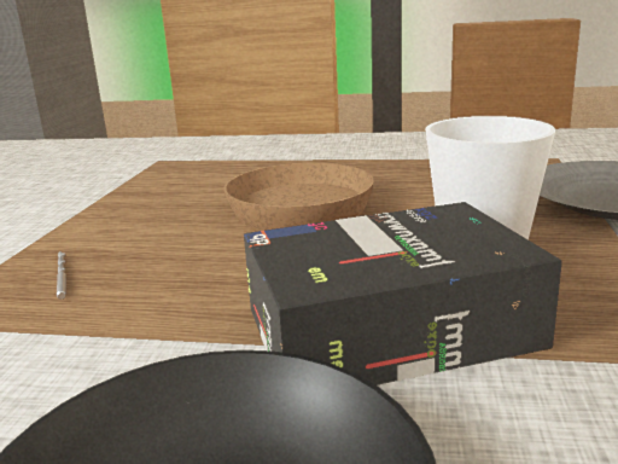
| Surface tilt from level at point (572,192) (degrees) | 1° |
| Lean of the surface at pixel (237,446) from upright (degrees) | 63° |
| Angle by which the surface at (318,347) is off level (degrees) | 90° |
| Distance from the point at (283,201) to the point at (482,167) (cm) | 22.7 centimetres |
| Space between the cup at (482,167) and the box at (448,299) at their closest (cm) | 1.0 centimetres |
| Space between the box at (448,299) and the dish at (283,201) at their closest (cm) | 11.2 centimetres |
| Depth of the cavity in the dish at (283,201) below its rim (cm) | 2.0 centimetres |
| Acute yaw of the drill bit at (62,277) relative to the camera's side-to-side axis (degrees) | 70° |
